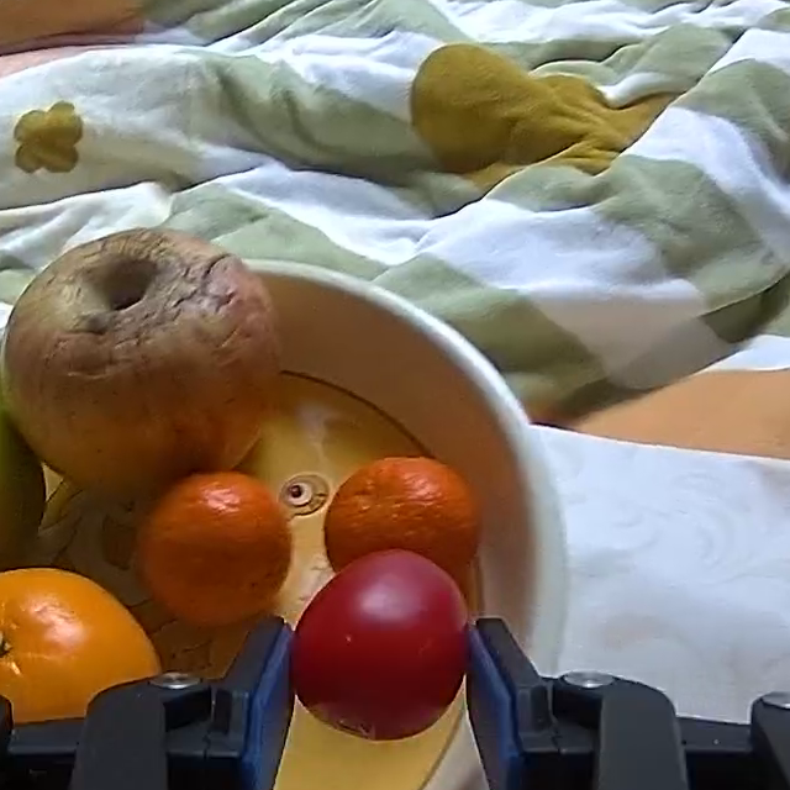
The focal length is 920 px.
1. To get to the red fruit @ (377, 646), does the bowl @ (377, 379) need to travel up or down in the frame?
down
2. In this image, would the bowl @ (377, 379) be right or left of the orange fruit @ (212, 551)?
right
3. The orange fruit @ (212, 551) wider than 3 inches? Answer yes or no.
no
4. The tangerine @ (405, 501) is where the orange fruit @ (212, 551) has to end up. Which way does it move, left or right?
right
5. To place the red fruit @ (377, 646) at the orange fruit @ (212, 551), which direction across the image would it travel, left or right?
left
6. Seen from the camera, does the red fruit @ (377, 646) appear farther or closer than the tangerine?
closer
